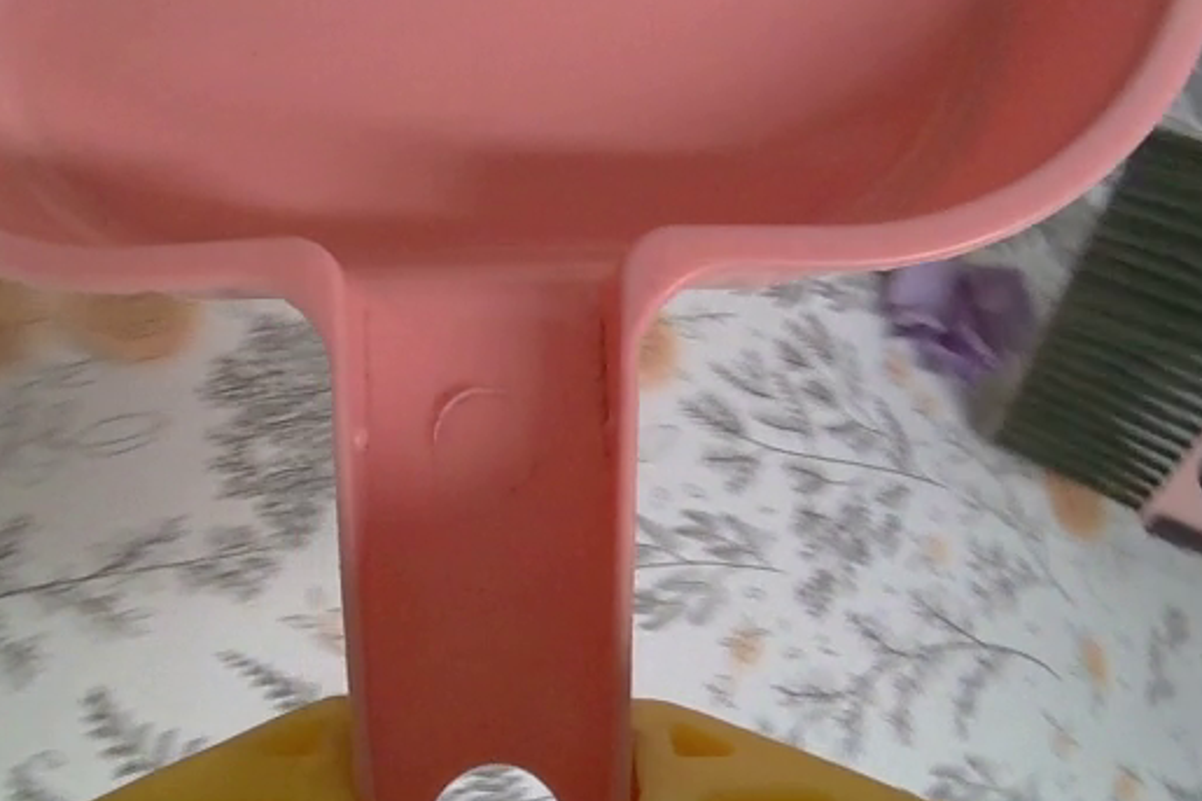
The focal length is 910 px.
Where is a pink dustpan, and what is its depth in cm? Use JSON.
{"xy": [463, 106], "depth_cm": 11.0}
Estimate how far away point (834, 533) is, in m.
0.30
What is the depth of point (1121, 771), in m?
0.34
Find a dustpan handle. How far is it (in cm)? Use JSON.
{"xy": [484, 400], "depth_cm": 7.5}
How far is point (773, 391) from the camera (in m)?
0.30
